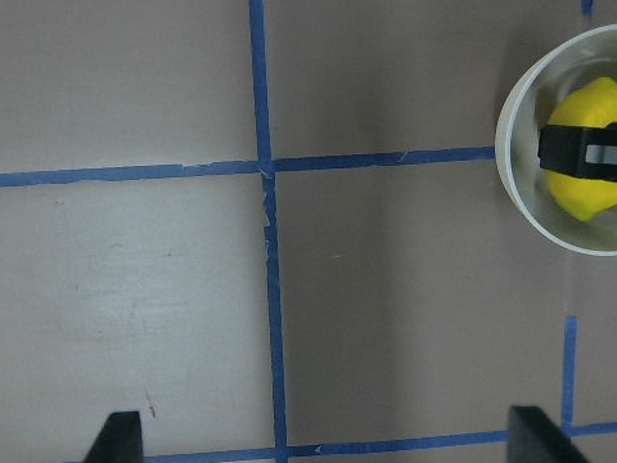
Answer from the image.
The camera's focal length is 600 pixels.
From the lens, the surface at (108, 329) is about 46.0cm away.
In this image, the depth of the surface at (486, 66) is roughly 44.4cm.
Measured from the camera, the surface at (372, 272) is 47.1cm away.
